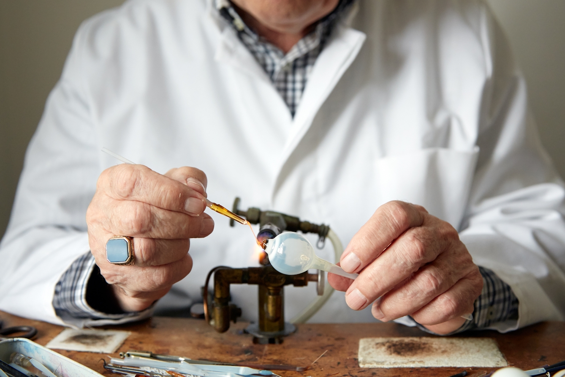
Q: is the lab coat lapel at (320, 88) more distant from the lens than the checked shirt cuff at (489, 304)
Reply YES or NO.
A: YES
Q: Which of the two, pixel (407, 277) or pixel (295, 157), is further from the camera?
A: Pixel (295, 157)
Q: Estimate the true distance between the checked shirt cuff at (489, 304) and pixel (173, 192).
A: 26.0cm
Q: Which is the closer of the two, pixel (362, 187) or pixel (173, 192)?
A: Pixel (173, 192)
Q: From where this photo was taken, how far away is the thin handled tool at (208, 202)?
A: 41.9cm
